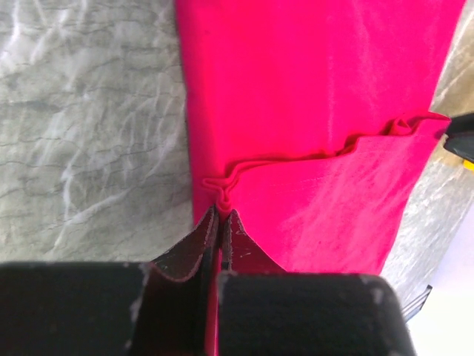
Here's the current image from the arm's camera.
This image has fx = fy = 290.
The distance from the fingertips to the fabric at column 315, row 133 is 7.5 centimetres.
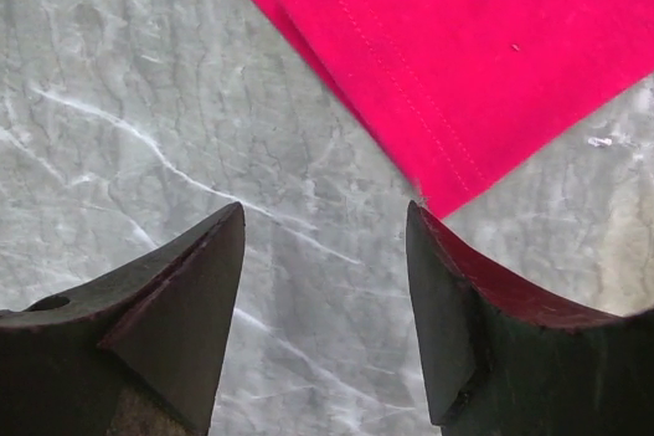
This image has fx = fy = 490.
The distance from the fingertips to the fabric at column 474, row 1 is 8.4 centimetres.
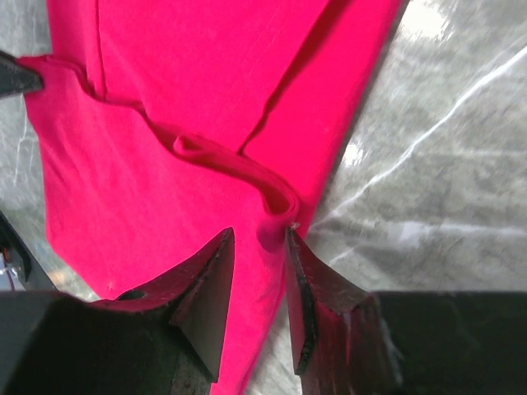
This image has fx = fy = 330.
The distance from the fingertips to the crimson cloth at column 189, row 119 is 7.8 centimetres.
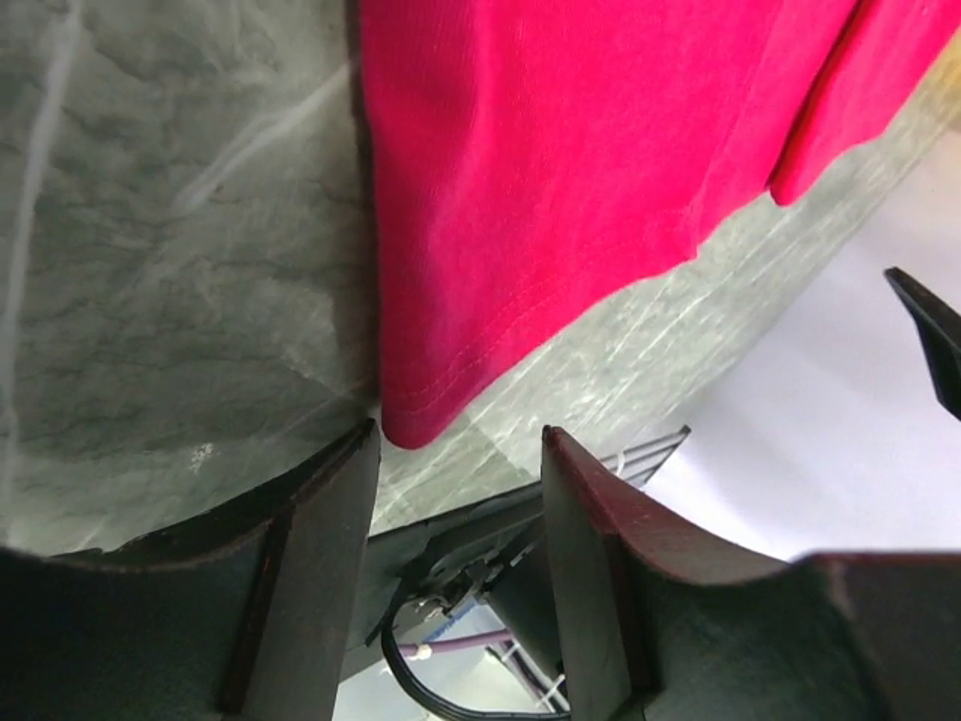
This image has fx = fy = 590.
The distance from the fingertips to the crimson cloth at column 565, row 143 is 7.4 centimetres.
